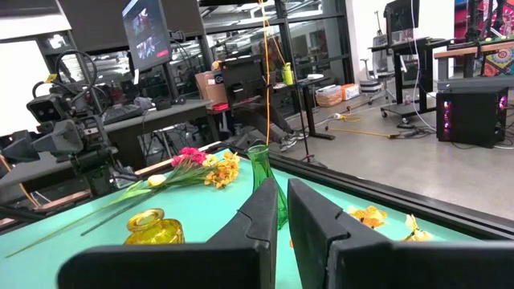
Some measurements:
To make the yellow vase at pixel (156, 229)'s bounding box enclose the green vase at pixel (258, 152) as well, do you extend it on the left or right side?
Answer:
Right.
If someone named the wrong side of the yellow vase at pixel (156, 229) for the green vase at pixel (258, 152) from the camera's view, which side would the error say: left or right?
Answer:
Left.
